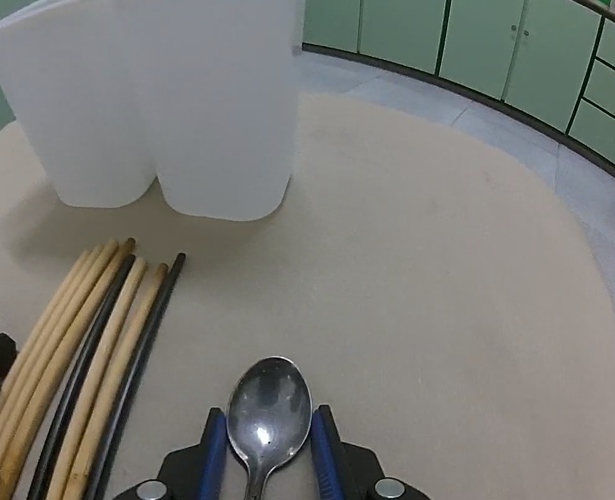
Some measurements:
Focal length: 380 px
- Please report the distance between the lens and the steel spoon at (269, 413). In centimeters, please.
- Close to 11.2 cm.
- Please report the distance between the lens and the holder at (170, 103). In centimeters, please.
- Close to 14.2 cm.
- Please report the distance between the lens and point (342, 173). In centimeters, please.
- Close to 22.7 cm.
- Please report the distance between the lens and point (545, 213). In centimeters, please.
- Close to 22.2 cm.
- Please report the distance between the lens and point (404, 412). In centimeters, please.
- Close to 12.7 cm.
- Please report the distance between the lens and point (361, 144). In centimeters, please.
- Close to 25.4 cm.
